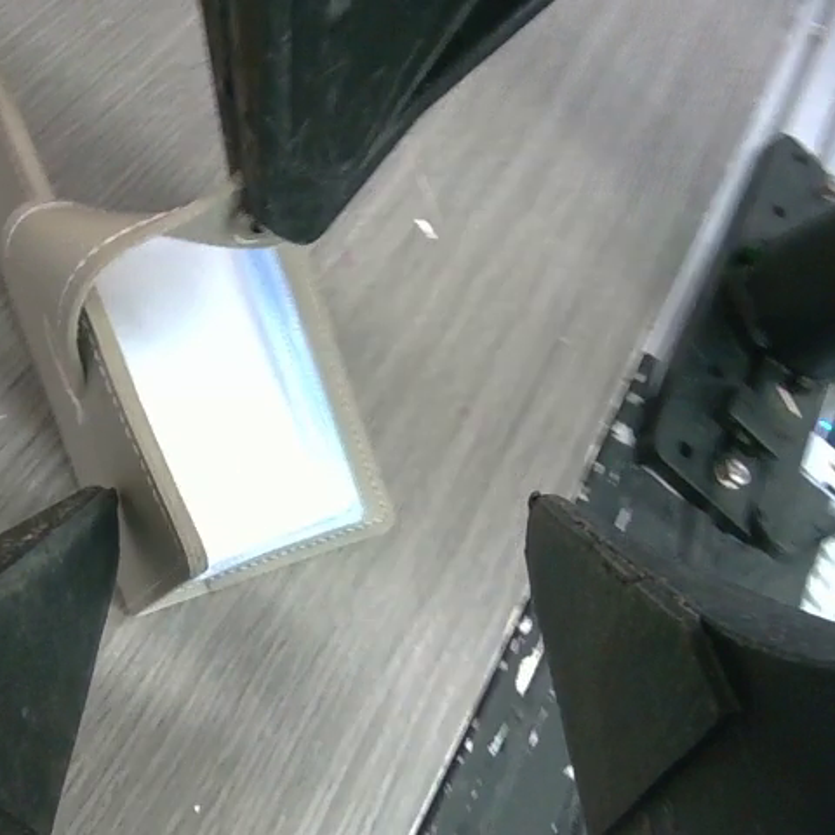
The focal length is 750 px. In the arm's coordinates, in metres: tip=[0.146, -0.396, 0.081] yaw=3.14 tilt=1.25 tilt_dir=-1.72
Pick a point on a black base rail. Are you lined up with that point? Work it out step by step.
Black base rail: at (712, 399)
Going straight down, the gripper lands at: (237, 558)
Gap right in the image ≈ 0.182 m
Gap up in the image ≈ 0.070 m
Image right, in the arm's axes = (cos(yaw), sin(yaw)) = (cos(3.14), sin(3.14)) = (-1.000, 0.002)
Image up, in the arm's axes = (-sin(yaw), cos(yaw)) = (-0.002, -1.000)
Move = gap right × image right + gap up × image up = 0.182 × (-1.000, 0.002) + 0.070 × (-0.002, -1.000) = (-0.182, -0.070) m
New position = tip + move = (0.146, -0.396) + (-0.182, -0.070) = (-0.036, -0.466) m
Length of the move = √((-0.182)² + (-0.070)²) = 0.195 m
Lined up (within 0.02 m)? 0.195 ≥ 0.02, so no
